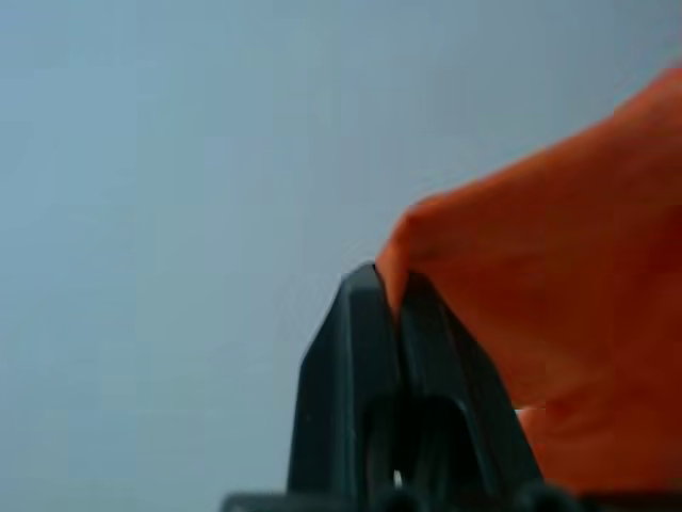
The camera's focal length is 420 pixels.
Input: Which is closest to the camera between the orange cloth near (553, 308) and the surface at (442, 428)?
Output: the surface at (442, 428)
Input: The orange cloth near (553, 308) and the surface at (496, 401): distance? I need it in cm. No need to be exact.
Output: 5 cm
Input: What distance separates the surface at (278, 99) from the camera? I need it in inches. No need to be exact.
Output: 18 in
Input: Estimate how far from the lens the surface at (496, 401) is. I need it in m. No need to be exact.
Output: 0.06 m
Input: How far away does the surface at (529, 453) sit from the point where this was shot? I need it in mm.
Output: 61 mm
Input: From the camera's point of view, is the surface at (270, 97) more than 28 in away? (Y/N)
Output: N
